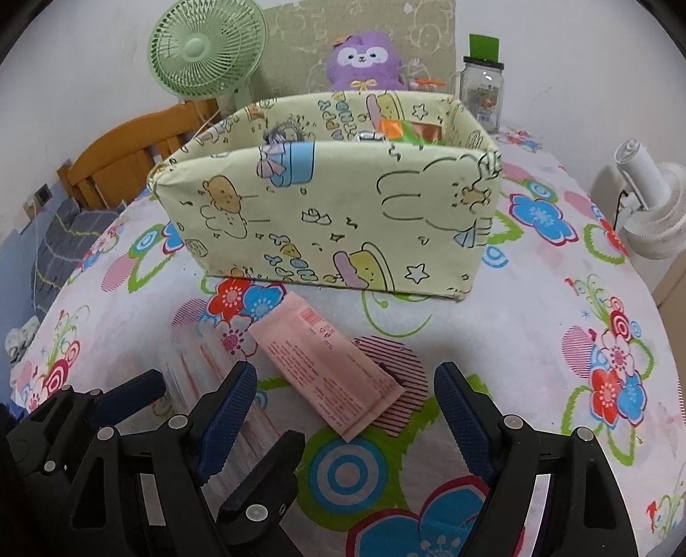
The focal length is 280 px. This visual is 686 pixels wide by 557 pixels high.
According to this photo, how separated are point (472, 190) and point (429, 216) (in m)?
0.024

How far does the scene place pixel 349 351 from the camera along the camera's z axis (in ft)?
0.463

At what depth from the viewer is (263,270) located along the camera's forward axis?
177mm

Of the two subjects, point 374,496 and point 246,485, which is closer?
point 246,485

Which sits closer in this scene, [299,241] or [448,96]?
[299,241]

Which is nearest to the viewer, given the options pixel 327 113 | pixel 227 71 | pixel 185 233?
pixel 185 233

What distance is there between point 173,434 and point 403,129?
0.235 m

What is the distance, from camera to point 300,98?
0.706 feet

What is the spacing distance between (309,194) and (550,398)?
0.170 metres

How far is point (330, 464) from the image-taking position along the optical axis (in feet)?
0.358

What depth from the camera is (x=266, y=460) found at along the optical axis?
3.16 inches

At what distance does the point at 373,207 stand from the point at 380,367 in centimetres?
8.3

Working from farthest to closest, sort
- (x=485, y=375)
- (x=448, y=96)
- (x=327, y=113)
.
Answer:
(x=327, y=113), (x=448, y=96), (x=485, y=375)

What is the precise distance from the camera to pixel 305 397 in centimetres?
12.7

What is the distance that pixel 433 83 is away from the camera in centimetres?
38.3

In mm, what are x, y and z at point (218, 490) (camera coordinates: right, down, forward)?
(-64, 107, 99)

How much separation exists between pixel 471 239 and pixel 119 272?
1.074 ft

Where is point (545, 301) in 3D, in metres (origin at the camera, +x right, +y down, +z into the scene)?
(0.143, 0.014, 0.156)

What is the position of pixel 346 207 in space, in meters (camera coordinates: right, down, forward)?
(0.002, -0.033, 0.126)

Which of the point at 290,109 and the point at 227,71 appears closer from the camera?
the point at 290,109

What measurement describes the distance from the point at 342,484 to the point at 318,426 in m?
0.033

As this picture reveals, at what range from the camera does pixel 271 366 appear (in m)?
0.149

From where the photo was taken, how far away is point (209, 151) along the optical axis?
17.7 centimetres
